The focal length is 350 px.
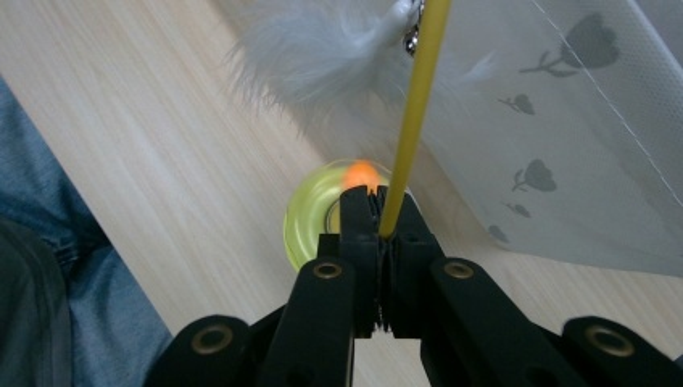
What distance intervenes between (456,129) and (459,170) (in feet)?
0.145

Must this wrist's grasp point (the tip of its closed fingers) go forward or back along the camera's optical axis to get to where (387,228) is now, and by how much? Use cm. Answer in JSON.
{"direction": "back", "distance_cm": 2.3}

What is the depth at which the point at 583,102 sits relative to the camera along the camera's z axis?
5.24 inches

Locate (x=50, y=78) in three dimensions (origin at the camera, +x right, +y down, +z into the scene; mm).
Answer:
(-247, -98, 295)

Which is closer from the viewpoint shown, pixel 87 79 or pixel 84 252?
pixel 87 79

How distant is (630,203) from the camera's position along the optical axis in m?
0.143

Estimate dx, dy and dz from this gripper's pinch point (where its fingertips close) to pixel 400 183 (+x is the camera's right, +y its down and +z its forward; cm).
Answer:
(0.5, -0.9, -3.0)

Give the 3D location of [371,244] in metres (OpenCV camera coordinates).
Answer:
(0.007, 0.012, 0.083)

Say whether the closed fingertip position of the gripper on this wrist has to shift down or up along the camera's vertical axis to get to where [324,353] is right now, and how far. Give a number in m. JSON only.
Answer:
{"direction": "down", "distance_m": 0.018}

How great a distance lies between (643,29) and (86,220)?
1.422ft

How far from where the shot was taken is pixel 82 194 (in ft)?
0.945

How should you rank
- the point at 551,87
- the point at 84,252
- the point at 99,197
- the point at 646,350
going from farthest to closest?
the point at 84,252, the point at 99,197, the point at 551,87, the point at 646,350

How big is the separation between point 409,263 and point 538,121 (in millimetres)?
119

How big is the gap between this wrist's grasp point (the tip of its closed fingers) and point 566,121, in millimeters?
98

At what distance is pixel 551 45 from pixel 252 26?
252 millimetres

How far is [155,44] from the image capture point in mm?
301

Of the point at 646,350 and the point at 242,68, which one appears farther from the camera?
the point at 242,68

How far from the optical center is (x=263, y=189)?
294 mm

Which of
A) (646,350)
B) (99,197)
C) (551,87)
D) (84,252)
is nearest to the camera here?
(646,350)

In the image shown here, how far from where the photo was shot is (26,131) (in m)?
0.307

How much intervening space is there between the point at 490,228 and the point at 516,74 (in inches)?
6.26

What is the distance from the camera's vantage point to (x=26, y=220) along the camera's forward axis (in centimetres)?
31.3

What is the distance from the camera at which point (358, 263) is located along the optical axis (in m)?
0.084

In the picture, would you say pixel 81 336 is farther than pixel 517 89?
Yes

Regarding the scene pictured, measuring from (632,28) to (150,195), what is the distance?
313 mm

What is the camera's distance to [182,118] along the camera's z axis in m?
0.297

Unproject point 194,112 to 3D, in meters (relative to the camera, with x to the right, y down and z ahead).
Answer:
(-0.125, -0.069, 0.297)
